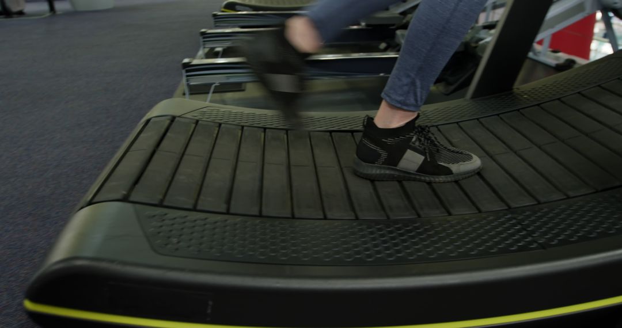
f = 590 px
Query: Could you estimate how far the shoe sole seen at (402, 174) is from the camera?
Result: 1.27 meters
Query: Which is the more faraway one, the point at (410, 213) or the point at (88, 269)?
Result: the point at (410, 213)
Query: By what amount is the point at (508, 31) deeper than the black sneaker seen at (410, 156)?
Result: 0.42 meters
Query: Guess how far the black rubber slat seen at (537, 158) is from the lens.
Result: 1.33 meters
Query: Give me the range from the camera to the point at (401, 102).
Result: 1.14 meters
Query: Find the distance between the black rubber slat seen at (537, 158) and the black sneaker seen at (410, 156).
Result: 0.31 meters
